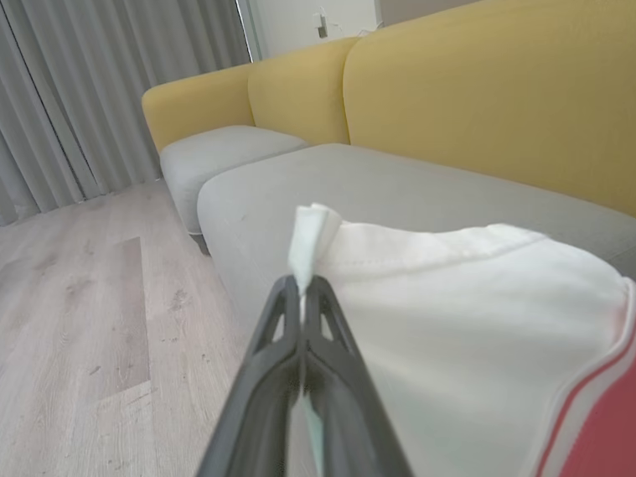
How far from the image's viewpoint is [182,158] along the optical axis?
1.848 m

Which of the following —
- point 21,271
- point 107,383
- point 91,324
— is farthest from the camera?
point 21,271

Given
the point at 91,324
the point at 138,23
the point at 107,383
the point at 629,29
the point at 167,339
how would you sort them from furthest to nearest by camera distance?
1. the point at 138,23
2. the point at 91,324
3. the point at 167,339
4. the point at 107,383
5. the point at 629,29

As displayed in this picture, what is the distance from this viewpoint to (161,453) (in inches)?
30.86

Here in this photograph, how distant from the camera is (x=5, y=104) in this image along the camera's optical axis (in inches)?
107.23

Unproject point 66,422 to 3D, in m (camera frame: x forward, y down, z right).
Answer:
(0.911, 0.434, -0.593)

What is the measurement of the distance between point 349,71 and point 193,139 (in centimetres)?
107.9

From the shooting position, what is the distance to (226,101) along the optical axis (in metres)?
2.487

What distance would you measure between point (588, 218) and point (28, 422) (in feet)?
4.075

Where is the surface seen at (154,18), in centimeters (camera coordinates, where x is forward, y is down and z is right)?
(297.6, -160.9, -119.5)

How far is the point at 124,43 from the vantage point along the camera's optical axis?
2.935m

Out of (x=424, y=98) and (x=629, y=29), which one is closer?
(x=629, y=29)

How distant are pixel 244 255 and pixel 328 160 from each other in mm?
502

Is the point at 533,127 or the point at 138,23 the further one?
the point at 138,23

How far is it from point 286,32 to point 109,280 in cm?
179.8

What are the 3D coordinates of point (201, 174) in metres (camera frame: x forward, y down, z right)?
(1.506, -0.235, -0.431)

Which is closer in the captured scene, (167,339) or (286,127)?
(167,339)

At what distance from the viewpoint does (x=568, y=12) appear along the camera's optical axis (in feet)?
2.307

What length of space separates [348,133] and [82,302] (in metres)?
1.176

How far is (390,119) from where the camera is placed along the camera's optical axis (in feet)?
4.114

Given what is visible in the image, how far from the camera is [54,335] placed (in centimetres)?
128.4

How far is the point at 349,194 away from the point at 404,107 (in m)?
0.453

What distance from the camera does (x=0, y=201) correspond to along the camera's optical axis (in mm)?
2853
